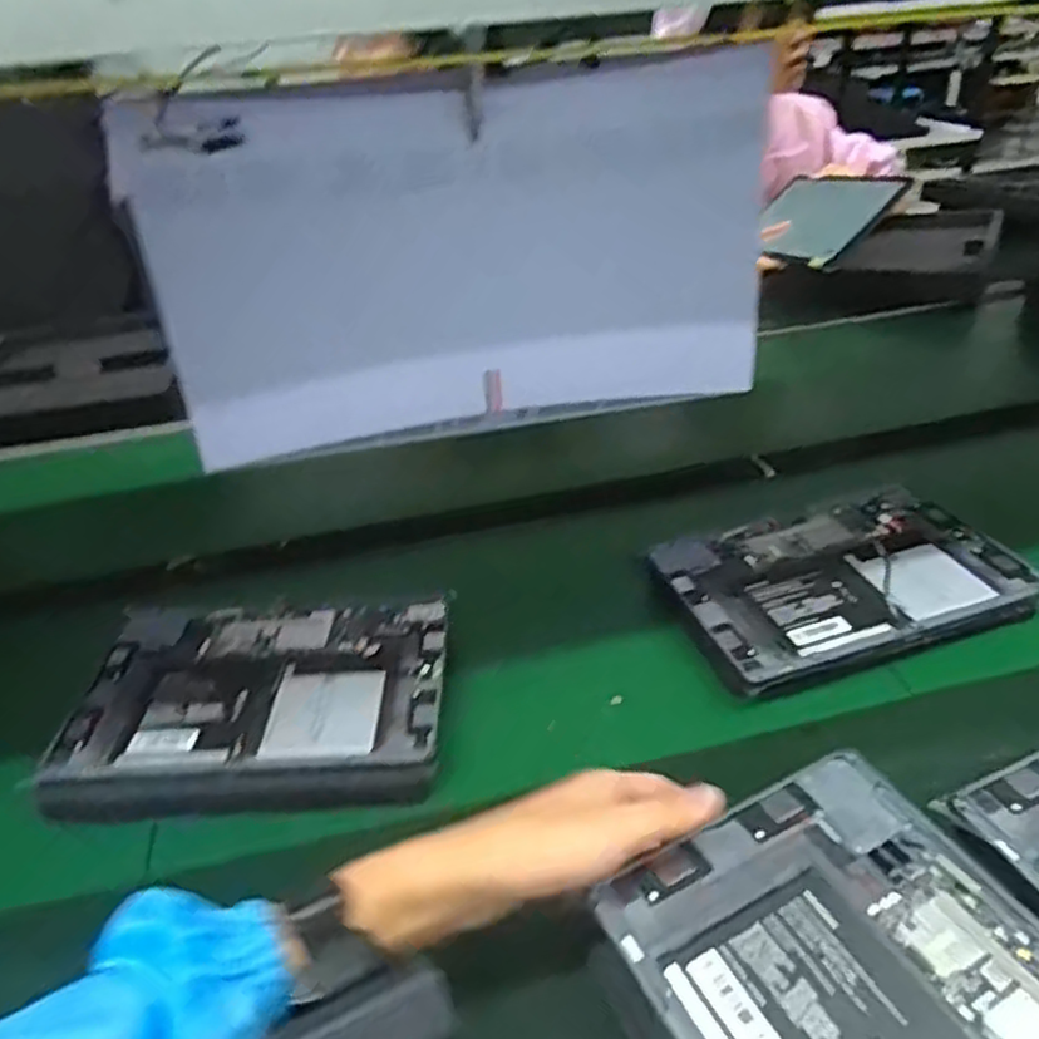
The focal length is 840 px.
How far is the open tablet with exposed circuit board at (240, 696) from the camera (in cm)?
58.5
